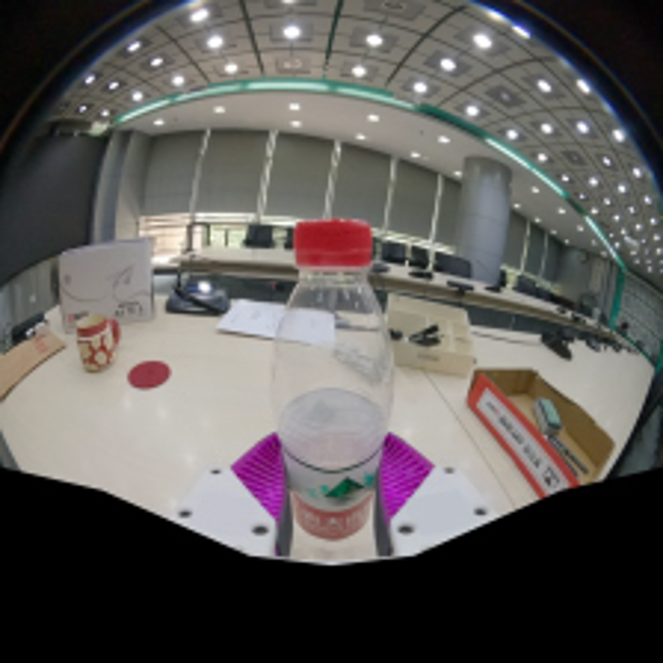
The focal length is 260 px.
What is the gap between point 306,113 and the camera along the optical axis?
3.028 m

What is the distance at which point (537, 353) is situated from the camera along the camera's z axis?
0.775m

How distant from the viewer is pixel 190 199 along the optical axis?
155.75 inches

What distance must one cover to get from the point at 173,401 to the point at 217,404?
2.96 inches

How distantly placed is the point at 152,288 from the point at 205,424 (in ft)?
1.533

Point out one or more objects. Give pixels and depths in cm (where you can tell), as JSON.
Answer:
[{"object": "pale bench", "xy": [208, 401], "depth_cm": 35.6}, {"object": "open cardboard box", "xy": [540, 421], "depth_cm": 36.1}, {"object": "small packet", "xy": [433, 335], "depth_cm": 51.5}, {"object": "clear plastic water bottle", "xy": [332, 371]}, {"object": "white paper cup", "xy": [96, 347]}]

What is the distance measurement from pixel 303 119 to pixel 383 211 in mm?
2669

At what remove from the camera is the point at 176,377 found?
390 millimetres

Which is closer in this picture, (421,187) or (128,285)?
(128,285)

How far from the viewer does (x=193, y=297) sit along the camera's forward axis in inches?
27.24

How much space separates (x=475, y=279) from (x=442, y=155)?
256.3 cm

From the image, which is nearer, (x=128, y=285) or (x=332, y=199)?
(x=128, y=285)

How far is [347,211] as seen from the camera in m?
4.985

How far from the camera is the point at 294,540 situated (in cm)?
18.3

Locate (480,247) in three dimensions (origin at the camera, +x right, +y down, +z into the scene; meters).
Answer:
(2.551, -1.432, 3.769)

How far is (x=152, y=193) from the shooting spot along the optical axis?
141.73 inches

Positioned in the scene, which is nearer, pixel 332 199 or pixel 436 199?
pixel 332 199

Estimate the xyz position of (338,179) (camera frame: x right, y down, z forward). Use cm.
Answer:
(11.8, -309.7, 466.2)
